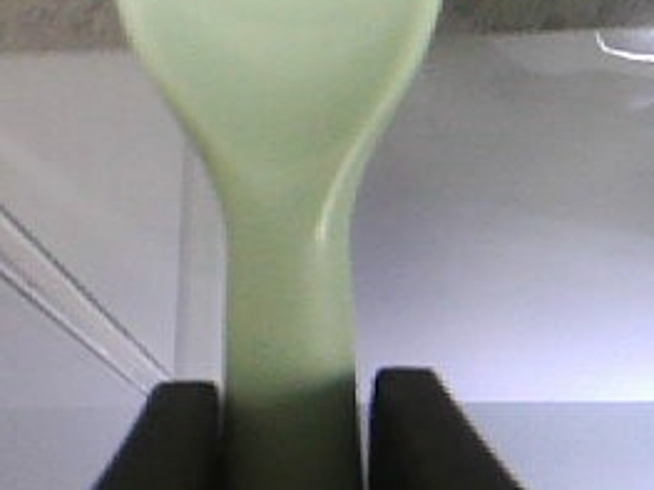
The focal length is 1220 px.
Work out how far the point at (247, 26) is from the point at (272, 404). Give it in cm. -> around 3.7 cm
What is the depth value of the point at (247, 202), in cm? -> around 11.9 cm
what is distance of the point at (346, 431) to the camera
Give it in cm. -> around 11.5 cm
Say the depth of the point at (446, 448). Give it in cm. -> around 10.1 cm
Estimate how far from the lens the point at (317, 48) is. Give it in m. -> around 0.120 m
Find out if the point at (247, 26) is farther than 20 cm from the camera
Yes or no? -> no
